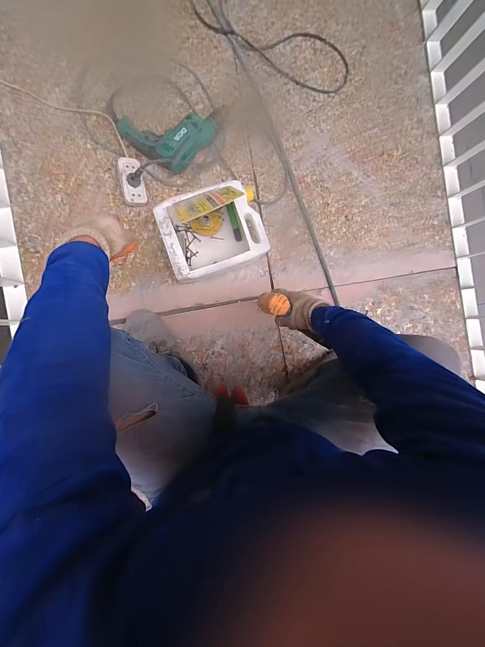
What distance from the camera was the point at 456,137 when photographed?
82.8cm

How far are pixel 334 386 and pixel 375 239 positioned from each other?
0.572 meters

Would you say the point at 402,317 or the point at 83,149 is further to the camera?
the point at 402,317

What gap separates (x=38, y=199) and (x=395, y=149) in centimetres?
101.6

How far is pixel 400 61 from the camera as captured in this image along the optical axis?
0.833m

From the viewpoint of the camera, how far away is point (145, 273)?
0.749 metres

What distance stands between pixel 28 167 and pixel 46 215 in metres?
0.125

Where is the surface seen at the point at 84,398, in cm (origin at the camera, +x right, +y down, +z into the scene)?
(-15.2, 7.2, 26.6)

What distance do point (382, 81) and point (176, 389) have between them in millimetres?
1059

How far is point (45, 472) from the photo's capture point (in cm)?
20.5

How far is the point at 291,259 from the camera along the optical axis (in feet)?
2.631

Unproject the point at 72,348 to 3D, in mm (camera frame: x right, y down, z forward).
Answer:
(-174, 25, 283)

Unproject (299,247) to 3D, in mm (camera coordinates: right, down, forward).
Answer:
(164, -219, 801)

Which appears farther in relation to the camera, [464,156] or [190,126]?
[464,156]

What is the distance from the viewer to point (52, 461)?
21.3 cm

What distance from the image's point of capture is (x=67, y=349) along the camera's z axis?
0.279 m

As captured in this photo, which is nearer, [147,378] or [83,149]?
[147,378]

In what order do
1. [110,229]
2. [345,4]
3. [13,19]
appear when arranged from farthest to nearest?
[345,4] > [13,19] > [110,229]

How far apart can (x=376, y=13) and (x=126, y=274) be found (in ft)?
3.512

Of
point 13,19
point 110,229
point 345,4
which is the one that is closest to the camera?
point 110,229

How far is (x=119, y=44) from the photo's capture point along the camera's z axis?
0.738m

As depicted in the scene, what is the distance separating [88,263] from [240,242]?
49.3 centimetres

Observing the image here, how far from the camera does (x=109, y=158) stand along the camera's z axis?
73.3cm
